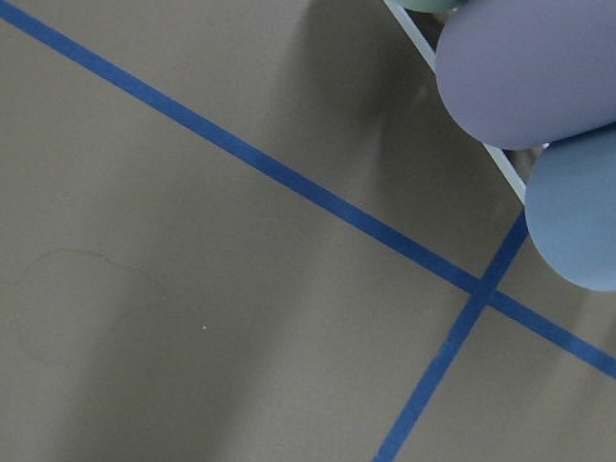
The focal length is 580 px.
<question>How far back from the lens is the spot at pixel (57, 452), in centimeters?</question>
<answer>I'd say 32.2 cm.</answer>
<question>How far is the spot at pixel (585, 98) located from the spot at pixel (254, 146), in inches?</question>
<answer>Close to 6.9 in.</answer>
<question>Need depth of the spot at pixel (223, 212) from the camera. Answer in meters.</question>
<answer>Looks like 0.325 m.</answer>
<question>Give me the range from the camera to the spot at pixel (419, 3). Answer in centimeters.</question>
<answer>Its depth is about 26.9 cm.</answer>
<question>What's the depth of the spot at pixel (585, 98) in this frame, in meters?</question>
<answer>Estimated at 0.209 m.</answer>
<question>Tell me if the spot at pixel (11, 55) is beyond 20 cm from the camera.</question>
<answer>yes</answer>
